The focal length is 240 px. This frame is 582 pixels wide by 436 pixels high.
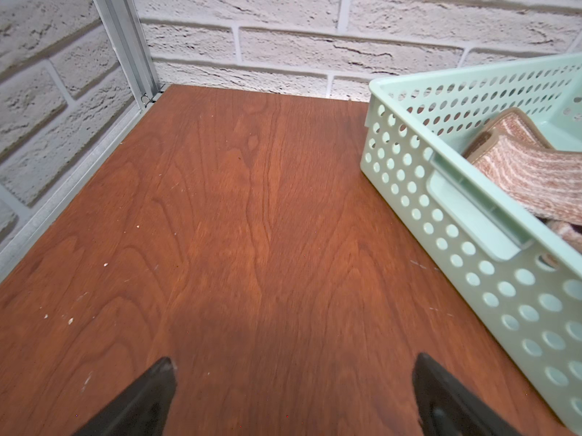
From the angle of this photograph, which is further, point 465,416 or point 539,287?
point 539,287

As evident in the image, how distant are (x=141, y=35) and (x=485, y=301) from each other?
50.4 cm

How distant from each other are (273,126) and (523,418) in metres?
0.329

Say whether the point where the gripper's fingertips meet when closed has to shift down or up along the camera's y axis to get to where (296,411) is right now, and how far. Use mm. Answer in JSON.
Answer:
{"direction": "down", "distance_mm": 53}

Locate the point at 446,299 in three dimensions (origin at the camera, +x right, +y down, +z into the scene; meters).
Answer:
(0.117, 0.057, 0.180)

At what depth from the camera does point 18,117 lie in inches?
9.69

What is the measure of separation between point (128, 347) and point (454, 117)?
359 millimetres

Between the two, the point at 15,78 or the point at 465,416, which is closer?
the point at 465,416

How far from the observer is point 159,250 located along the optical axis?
20.5cm

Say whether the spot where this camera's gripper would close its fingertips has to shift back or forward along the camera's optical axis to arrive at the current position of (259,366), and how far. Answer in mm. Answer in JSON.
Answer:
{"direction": "forward", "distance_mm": 59}

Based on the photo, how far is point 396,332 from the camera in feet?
0.546

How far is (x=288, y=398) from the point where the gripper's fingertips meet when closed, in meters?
0.069

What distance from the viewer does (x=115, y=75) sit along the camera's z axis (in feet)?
1.188

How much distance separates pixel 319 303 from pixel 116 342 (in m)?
0.137

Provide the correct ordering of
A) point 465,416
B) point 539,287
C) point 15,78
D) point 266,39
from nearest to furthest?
1. point 465,416
2. point 539,287
3. point 15,78
4. point 266,39

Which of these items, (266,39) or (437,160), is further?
(266,39)

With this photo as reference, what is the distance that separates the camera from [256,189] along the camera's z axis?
0.250 m

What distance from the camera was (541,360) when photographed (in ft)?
0.426

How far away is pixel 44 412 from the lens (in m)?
0.139

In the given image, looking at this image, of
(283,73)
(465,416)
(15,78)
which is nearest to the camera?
(465,416)

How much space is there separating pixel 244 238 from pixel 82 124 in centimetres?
27.6

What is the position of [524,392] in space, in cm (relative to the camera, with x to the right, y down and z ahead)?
(14.3, 10.0, 14.4)

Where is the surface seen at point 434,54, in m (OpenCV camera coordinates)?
(0.203, -0.217, 0.345)

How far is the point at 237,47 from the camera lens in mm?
366

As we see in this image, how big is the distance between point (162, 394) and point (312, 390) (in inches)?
3.72

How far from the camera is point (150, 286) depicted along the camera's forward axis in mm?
186

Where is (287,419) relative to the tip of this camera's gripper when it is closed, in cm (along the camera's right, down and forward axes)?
(-0.4, 5.5, 4.3)
